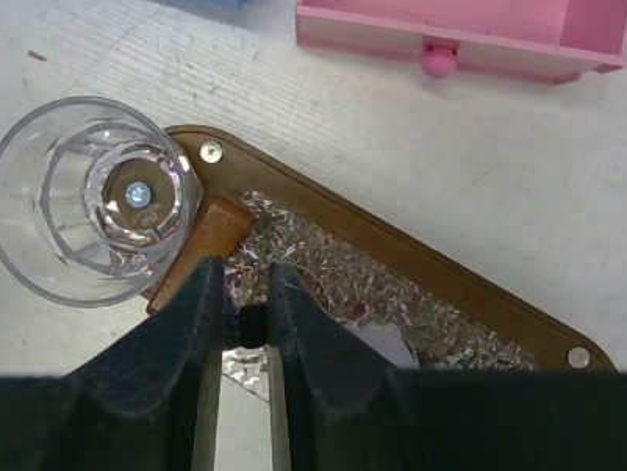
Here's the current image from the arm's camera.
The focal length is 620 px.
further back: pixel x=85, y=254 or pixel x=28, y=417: pixel x=85, y=254
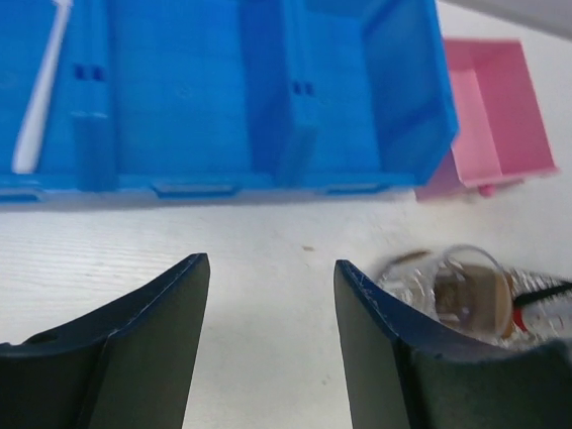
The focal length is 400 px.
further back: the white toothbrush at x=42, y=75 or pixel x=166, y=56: pixel x=166, y=56
